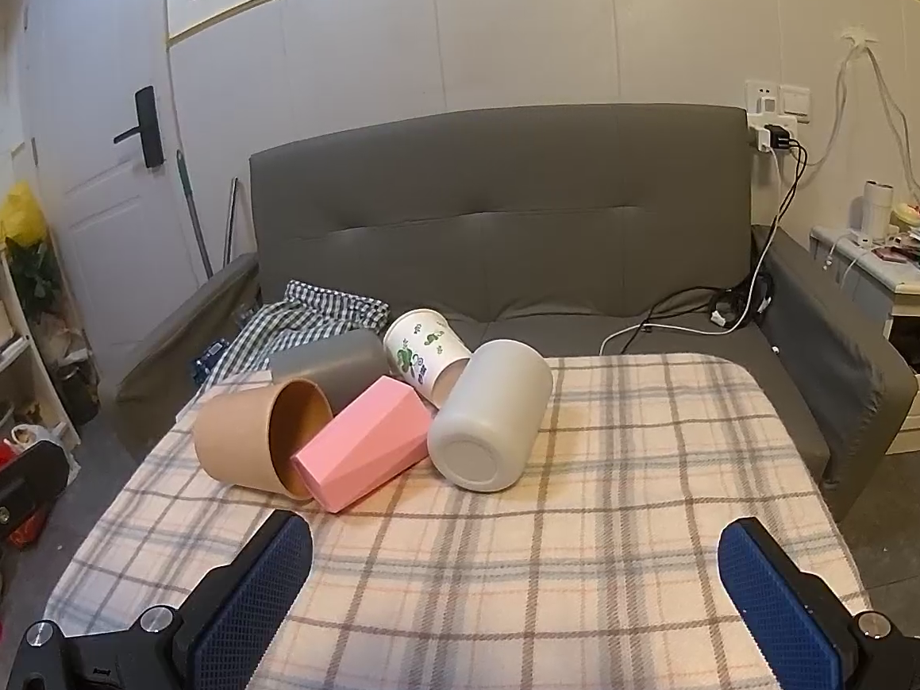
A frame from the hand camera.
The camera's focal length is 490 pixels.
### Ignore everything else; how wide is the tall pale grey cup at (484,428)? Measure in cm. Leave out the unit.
6.5

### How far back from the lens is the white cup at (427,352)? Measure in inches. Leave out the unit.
16.0

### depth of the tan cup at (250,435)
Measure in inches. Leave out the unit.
11.7

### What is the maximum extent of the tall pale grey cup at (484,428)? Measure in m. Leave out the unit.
0.118

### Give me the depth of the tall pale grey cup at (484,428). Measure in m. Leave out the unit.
0.306

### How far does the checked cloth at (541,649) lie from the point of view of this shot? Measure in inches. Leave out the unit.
9.0

